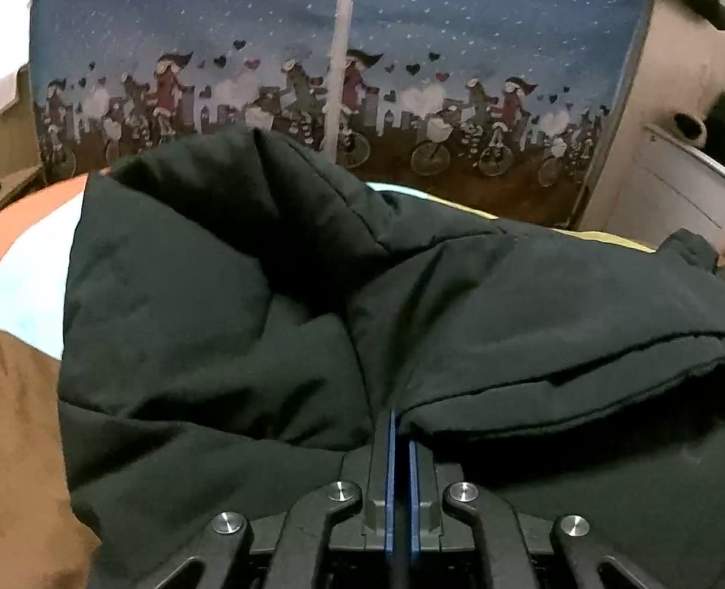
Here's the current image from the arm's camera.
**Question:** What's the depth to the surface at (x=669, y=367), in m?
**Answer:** 0.088 metres

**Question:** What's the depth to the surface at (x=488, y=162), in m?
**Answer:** 0.802 metres

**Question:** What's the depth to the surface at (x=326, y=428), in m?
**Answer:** 0.127 metres

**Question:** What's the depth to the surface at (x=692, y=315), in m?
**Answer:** 0.097 metres

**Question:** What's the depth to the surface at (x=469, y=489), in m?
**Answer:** 0.071 metres

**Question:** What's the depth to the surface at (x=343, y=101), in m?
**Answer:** 0.655 metres

